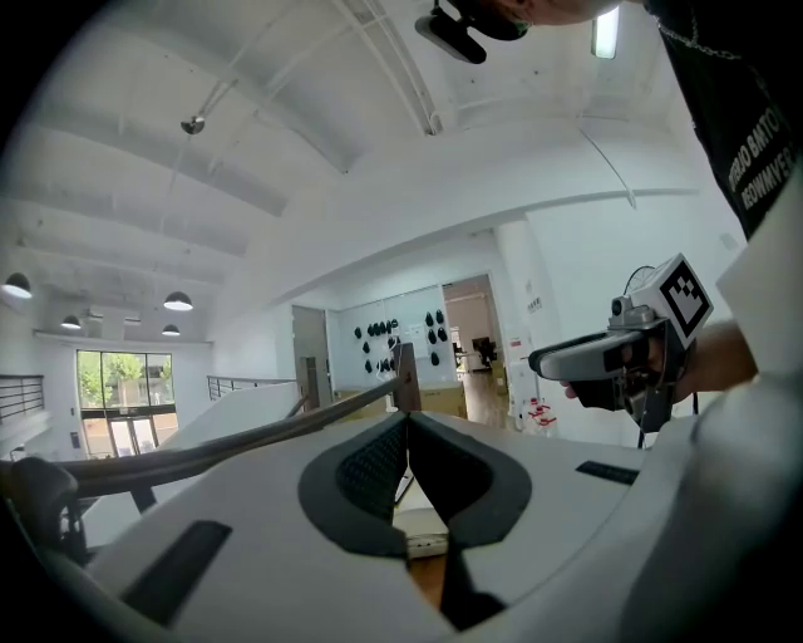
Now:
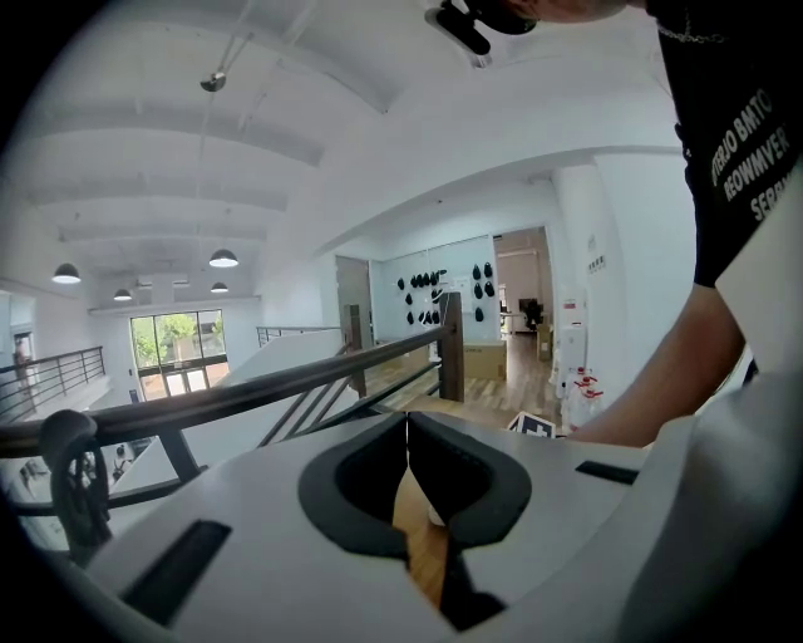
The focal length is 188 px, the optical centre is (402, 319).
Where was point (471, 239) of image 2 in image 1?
[422, 289]
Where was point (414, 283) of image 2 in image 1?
[371, 331]
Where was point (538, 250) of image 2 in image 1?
[486, 293]
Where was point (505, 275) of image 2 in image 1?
[457, 319]
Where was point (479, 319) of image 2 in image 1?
[435, 363]
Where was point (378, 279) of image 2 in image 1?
[335, 329]
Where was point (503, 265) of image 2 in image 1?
[455, 309]
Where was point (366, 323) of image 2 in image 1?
[324, 374]
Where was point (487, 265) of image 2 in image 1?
[438, 312]
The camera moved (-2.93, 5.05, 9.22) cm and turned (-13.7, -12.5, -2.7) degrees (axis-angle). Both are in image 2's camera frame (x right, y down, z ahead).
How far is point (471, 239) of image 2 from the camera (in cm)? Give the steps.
In image 1: (422, 289)
Lens distortion: small
Corrected for the turn = (422, 289) rotated by (13.7, 12.5, 2.7) degrees = (471, 239)
Shift in x = 471 - 471 = 0 px, too small to triangulate
Estimated depth: about 300.8 cm
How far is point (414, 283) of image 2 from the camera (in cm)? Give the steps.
In image 1: (371, 331)
Lens distortion: small
Corrected for the turn = (371, 331) rotated by (13.7, 12.5, 2.7) degrees = (413, 285)
Shift in y = 285 - 283 = 2 px, too small to triangulate
Estimated depth: about 375.8 cm
